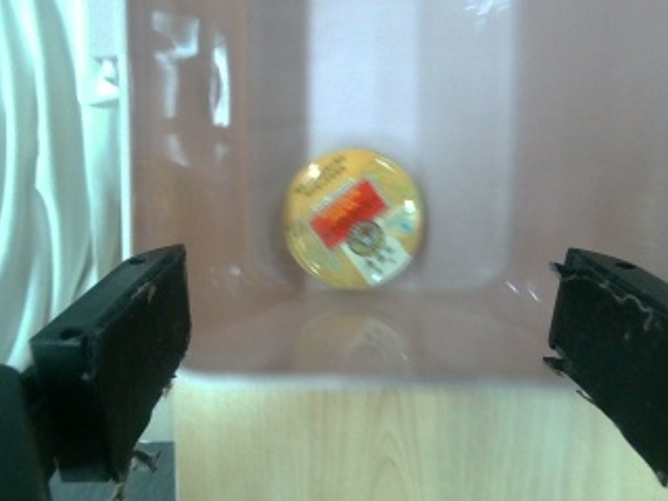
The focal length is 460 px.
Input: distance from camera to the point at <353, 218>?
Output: Somewhere near 24.9 cm.
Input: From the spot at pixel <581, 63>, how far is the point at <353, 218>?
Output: Approximately 14.7 cm.
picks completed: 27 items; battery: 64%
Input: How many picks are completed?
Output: 27 items
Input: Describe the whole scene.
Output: A pinkish plastic bin sits on a light wood-grain surface, with one round yellow item with a red label inside it. Pale draped fabric hangs at the left, and two black gripper fingers reach in from the sides.
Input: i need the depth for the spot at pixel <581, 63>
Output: Depth: 24.3 cm.
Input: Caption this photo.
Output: A gripper hovers over a bin holding a single round item.
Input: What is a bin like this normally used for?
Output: It is normally used for holding or storing things.
